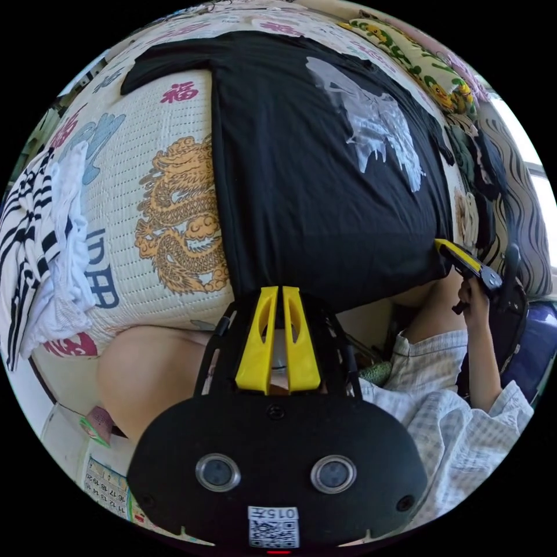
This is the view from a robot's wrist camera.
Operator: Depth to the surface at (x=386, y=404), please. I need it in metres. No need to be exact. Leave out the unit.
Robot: 0.21
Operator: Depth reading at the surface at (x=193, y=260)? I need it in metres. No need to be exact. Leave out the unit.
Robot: 0.16
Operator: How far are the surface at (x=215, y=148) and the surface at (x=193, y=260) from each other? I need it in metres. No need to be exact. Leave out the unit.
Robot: 0.13
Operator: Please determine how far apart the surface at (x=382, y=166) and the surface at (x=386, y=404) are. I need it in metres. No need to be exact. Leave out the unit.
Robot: 0.43
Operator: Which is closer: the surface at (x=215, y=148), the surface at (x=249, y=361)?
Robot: surface at (x=249, y=361)
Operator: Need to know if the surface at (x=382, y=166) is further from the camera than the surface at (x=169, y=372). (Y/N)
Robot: Y
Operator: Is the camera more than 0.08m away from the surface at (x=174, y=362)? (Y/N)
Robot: Y
